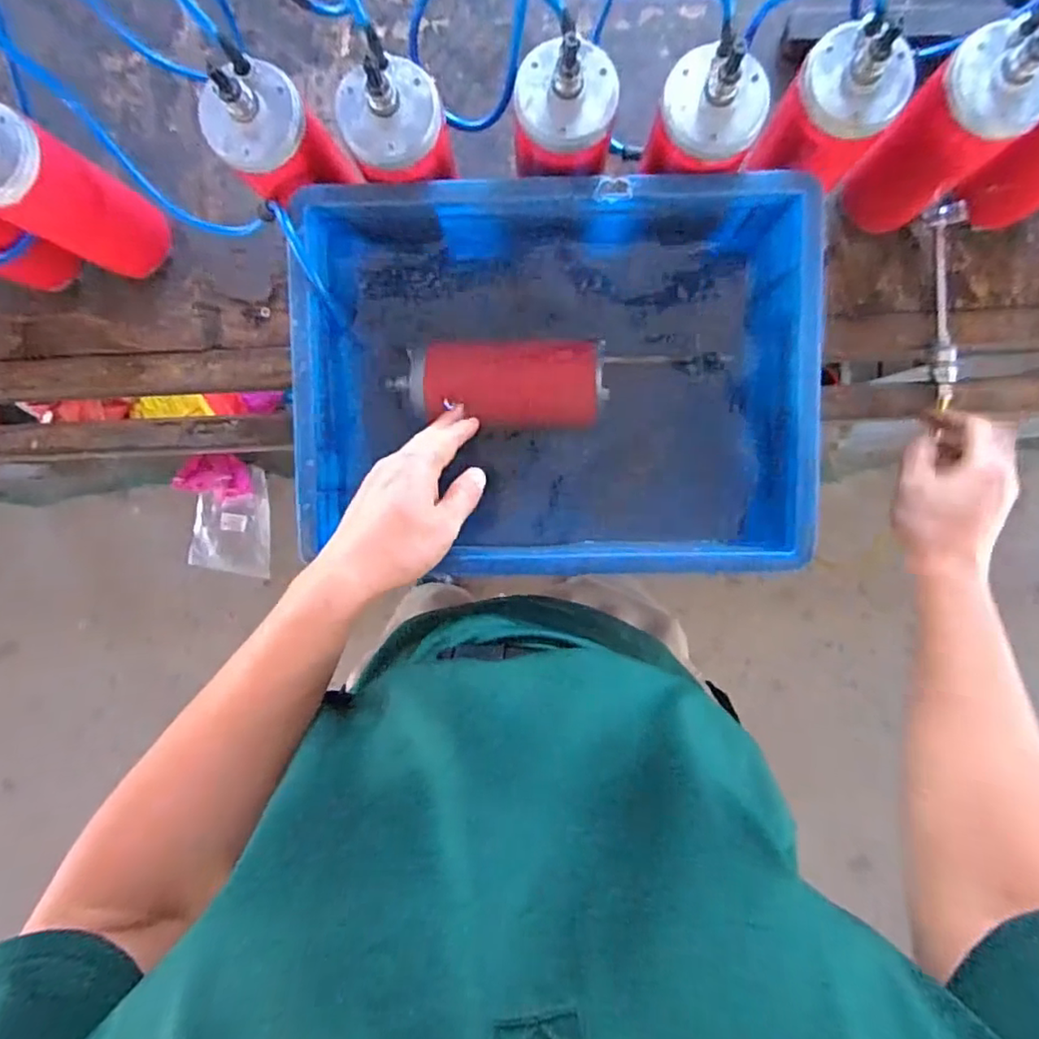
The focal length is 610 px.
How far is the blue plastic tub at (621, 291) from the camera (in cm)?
52.4
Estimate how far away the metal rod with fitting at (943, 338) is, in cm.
57.2
